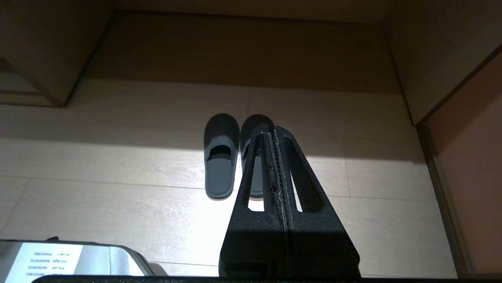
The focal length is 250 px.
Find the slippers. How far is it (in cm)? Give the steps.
Location: (220, 157)
Edges: (204, 155), (237, 157)
Apparent size = √((237 - 204)² + (157 - 155)²) = 33 px
True size ≈ 9.8 cm
Distance from the camera = focal length · true size / apparent size = 250 · 9.8 / 33 = 74.2 cm
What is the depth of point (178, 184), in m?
0.733
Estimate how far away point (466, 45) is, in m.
0.641
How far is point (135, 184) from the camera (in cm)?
73.1
